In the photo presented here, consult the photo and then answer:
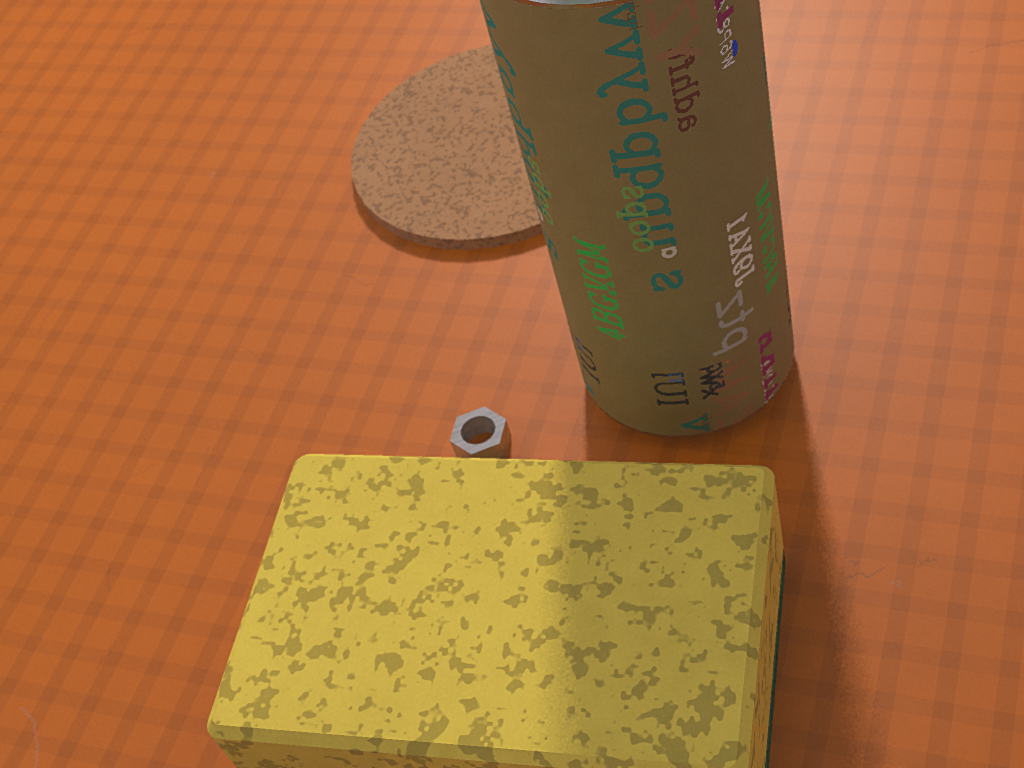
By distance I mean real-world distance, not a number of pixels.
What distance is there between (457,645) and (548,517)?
3.4 centimetres

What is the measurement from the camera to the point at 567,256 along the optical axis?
0.317 metres

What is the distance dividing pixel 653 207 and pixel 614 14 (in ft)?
0.155

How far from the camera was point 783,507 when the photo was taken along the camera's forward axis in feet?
1.105

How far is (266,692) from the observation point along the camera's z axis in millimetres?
293

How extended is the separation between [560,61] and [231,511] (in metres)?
0.158

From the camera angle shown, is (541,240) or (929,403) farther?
(541,240)

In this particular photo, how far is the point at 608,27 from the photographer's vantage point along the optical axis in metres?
0.260

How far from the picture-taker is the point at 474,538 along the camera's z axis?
30.6cm

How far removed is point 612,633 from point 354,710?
52 mm

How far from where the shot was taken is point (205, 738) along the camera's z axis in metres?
0.330

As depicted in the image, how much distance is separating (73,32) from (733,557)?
1.153 feet

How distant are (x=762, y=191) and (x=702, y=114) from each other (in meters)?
0.034

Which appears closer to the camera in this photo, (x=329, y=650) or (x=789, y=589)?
(x=329, y=650)

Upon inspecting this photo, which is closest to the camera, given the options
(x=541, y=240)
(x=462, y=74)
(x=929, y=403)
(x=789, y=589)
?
(x=789, y=589)

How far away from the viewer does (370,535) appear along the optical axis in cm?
31.2

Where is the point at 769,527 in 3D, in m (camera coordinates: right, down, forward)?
(0.052, 0.029, 0.295)

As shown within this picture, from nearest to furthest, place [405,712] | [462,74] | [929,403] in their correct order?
1. [405,712]
2. [929,403]
3. [462,74]

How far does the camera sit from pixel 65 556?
0.373 metres

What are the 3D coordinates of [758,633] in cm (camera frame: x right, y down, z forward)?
(4.7, 4.8, 28.0)

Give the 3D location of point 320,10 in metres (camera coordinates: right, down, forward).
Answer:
(-0.066, -0.128, 0.504)

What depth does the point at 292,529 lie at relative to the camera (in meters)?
0.318
